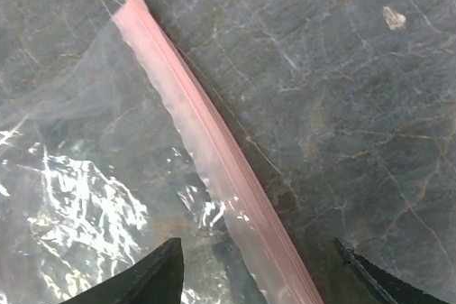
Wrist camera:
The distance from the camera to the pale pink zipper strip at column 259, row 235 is 15.8 centimetres.
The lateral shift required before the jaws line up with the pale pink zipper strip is 0.2 centimetres to the right.
